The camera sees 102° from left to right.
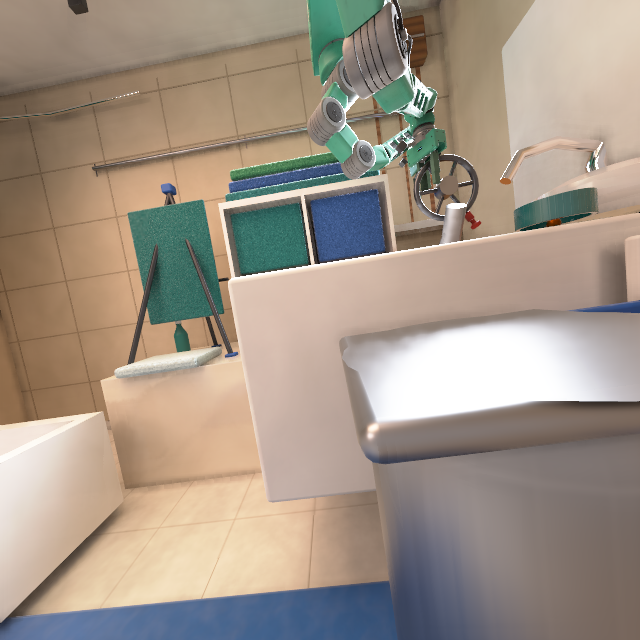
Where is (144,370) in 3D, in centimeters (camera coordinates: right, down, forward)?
(-79.0, 22.7, 115.5)

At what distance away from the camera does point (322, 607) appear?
0.62 m

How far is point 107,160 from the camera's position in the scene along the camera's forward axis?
1.87 meters

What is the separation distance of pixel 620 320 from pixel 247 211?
1300 mm

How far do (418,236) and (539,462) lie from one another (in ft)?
6.16

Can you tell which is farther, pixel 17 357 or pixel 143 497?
pixel 17 357

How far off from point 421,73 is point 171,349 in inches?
104.53

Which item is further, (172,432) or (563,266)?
(172,432)

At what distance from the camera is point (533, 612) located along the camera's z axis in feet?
0.65

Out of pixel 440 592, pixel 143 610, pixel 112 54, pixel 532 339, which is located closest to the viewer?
pixel 440 592

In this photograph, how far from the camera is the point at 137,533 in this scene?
3.197ft

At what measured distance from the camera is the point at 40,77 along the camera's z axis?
177.2 cm

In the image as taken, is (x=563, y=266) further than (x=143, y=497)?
No

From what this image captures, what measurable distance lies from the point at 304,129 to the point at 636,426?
215.1 cm

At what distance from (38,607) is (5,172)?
2718 millimetres

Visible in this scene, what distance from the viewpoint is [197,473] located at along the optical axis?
123.3cm

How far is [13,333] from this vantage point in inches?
79.49

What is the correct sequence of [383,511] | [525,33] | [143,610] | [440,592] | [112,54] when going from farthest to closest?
[112,54]
[525,33]
[143,610]
[383,511]
[440,592]

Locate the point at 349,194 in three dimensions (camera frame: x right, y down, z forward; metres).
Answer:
(0.141, -0.600, 1.228)

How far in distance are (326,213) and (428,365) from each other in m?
1.13

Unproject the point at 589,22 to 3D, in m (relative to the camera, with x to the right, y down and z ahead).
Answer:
(0.802, -0.885, 0.764)

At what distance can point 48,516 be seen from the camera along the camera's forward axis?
82.4cm

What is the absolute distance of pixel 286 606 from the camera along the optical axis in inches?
25.02
